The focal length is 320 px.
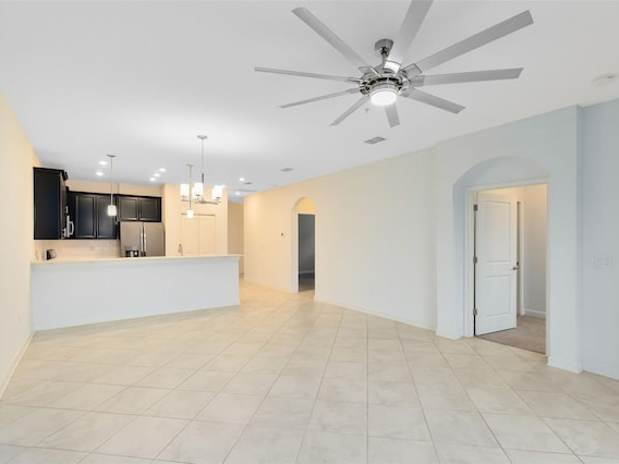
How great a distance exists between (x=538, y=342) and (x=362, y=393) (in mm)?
2854

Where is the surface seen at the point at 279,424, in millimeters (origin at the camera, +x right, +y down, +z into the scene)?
(-220, 1428, 2399)

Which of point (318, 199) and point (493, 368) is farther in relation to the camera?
point (318, 199)

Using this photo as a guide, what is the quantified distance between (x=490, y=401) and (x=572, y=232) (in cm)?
194

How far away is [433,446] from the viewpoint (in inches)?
83.9

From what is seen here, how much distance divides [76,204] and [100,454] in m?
6.70

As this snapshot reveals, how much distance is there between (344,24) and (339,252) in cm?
478

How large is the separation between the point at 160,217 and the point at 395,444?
25.1ft

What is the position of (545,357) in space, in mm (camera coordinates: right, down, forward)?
(2674, 1427, 3579)

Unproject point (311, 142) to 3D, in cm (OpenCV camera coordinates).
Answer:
(3, -124, 444)

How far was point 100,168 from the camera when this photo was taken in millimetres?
6234

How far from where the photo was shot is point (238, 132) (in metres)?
4.05

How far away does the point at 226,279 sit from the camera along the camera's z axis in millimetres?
6506

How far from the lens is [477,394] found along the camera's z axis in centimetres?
280

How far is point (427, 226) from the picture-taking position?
481 cm

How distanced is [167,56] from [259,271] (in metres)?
7.33

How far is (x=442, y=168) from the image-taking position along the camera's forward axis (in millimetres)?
4442

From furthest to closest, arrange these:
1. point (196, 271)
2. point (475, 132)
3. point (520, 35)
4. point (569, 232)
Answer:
point (196, 271) > point (475, 132) > point (569, 232) > point (520, 35)

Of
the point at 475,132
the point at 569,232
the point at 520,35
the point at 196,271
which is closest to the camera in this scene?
the point at 520,35

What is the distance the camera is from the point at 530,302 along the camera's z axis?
559 centimetres

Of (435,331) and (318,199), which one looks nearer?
(435,331)

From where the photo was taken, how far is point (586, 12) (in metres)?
1.87

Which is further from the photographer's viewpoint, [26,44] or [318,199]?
[318,199]
